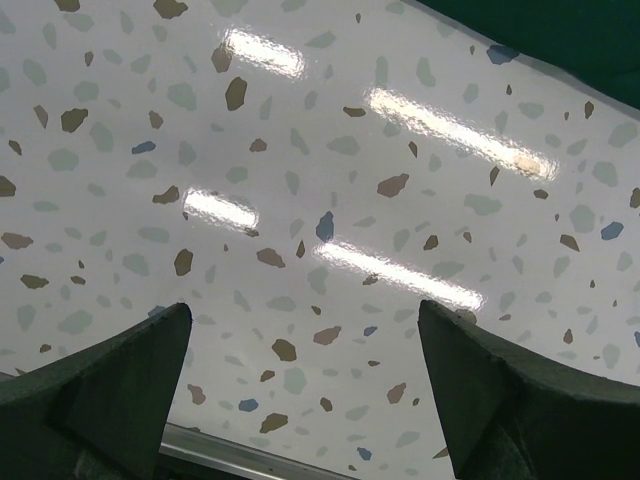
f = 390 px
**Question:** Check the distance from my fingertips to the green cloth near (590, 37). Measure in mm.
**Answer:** 232

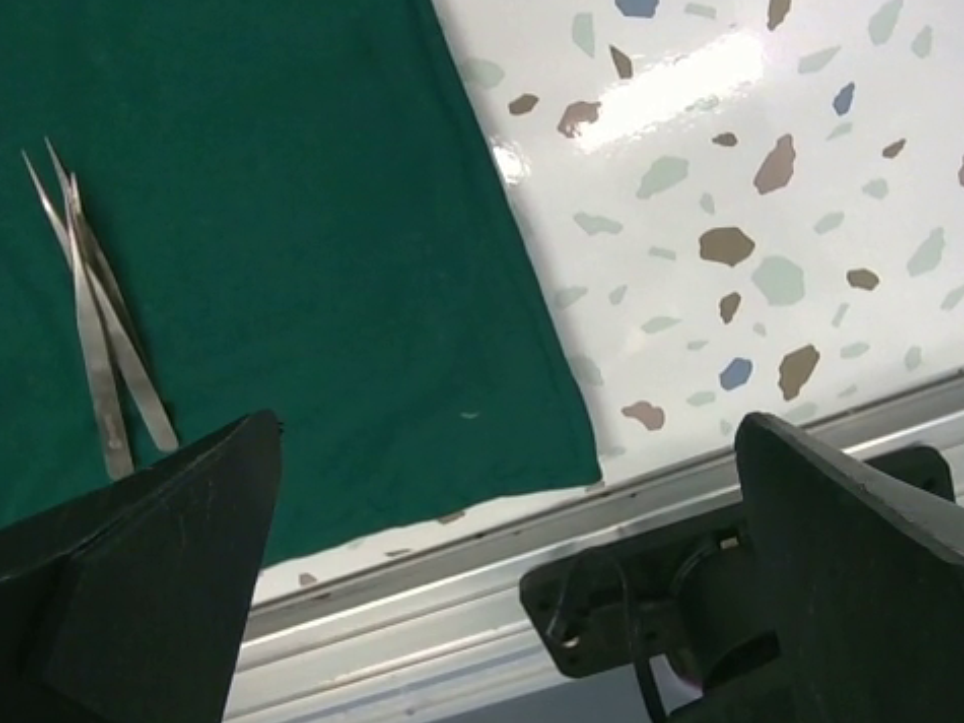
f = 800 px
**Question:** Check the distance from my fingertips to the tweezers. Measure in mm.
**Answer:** 219

